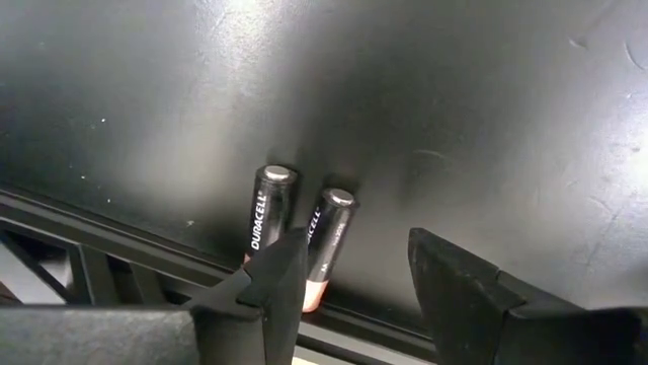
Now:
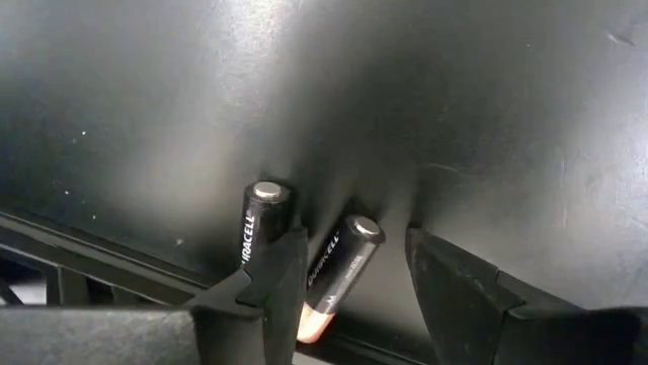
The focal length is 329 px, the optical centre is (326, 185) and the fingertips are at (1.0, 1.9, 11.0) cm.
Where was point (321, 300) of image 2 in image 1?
[313, 269]
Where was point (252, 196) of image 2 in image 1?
[264, 177]
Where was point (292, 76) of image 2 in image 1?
[295, 71]
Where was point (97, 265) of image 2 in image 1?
[112, 244]
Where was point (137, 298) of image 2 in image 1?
[154, 274]
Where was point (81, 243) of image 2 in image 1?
[96, 225]
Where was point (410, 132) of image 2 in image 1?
[402, 122]
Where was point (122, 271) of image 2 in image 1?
[135, 250]
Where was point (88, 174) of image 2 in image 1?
[103, 160]
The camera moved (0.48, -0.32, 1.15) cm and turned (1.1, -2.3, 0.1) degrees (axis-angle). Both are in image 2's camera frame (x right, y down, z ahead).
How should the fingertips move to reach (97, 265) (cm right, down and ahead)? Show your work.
In image 1: (112, 244)
Lens distortion: small
With the camera's turn undone = (112, 244) rotated by (-1.1, 2.3, -0.1) degrees = (130, 249)
Disparity in x = 130 − 97 = 33 px
Pixels from centre = 130 − 326 = -196 px
Depth = (focal length × move right − pixels from centre × move ahead) / disparity = (329 × 0.48 − (-196) × 1.15) / 33 = (157.92 − (-225.4)) / 33 = 383.32 / 33 = 11.6 cm
Right of the camera = (x − centre x) × depth / focal length = (97 − 326) × 11.6 / 329 = -8.1 cm
Down from the camera = (y − centre y) × depth / focal length = (265 − 185) × 11.6 / 329 = 2.8 cm
From the fingertips = (right, down, depth) − fingertips = (-8.1, 2.8, 11.6) − (1.0, 1.9, 11.0) = (-9.1, 0.9, 0.6) cm
Between the fingers? no
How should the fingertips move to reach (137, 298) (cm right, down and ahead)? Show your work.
In image 1: (154, 274)
Lens distortion: small
With the camera's turn undone = (154, 274) rotated by (-1.1, 2.3, -0.1) degrees = (170, 279)
Disparity in x = 170 − 137 = 33 px
Pixels from centre = 170 − 326 = -156 px
Depth = (focal length × move right − pixels from centre × move ahead) / disparity = (329 × 0.48 − (-156) × 1.15) / 33 = (157.92 − (-179.4)) / 33 = 337.32 / 33 = 10.2 cm
Right of the camera = (x − centre x) × depth / focal length = (137 − 326) × 10.2 / 329 = -5.9 cm
Down from the camera = (y − centre y) × depth / focal length = (298 − 185) × 10.2 / 329 = 3.5 cm
From the fingertips = (right, down, depth) − fingertips = (-5.9, 3.5, 10.2) − (1.0, 1.9, 11.0) = (-6.9, 1.6, -0.8) cm
Between the fingers? no
